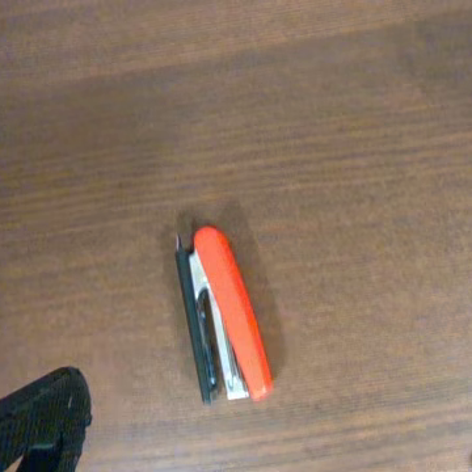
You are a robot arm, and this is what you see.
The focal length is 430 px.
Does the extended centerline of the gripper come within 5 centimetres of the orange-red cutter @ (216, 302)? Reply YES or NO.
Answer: NO.
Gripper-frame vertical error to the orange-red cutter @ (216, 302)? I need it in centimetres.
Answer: Down: 7.2 centimetres.
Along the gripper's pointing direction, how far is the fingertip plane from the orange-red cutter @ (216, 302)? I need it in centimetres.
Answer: 13.7 centimetres.
